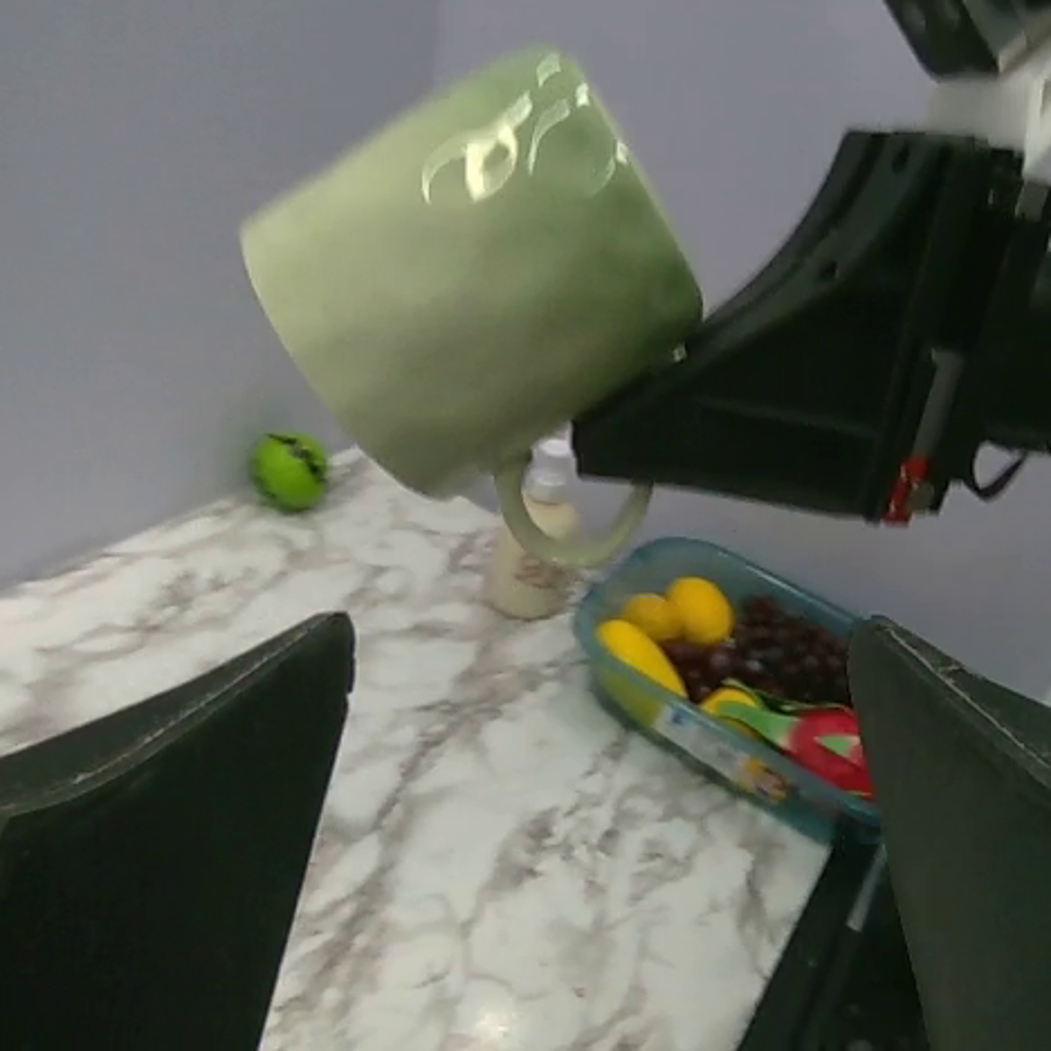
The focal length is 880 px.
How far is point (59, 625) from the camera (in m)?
0.742
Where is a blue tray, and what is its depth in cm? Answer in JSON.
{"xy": [746, 764], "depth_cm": 74.6}
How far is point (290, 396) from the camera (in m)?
0.970
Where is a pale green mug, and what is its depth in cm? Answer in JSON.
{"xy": [472, 277], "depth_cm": 19.1}
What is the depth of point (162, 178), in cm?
71.6
